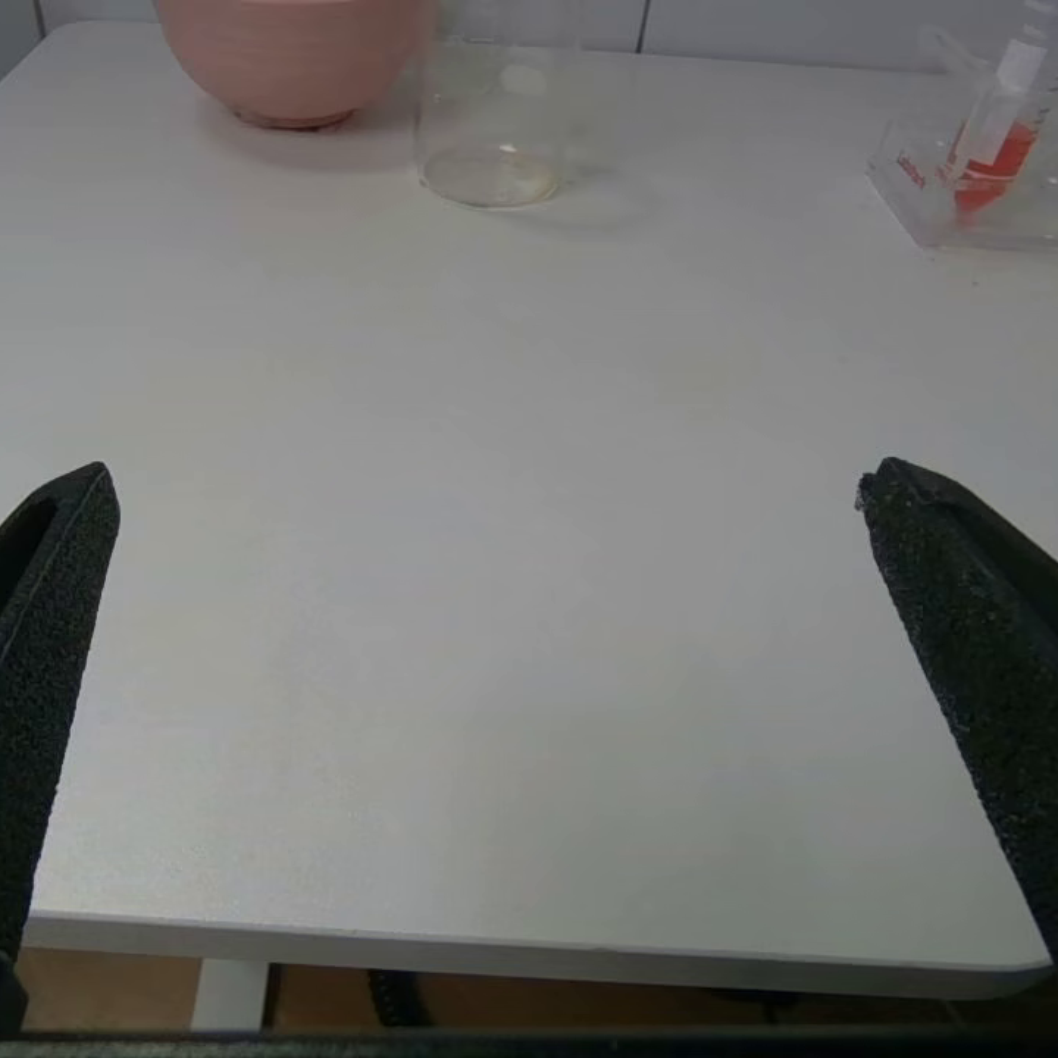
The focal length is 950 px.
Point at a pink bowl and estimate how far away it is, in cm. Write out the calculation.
Pixel: (294, 60)
Edge pixels: (181, 64), (404, 64)
Size in pixels = 404 - 181 = 223 px
Real size: about 11.3 cm
Depth = focal length * real size / size in pixels = 950 * 11.3 / 223 = 48.1 cm
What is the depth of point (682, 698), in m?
0.254
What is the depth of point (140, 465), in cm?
31.3
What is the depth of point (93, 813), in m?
0.223
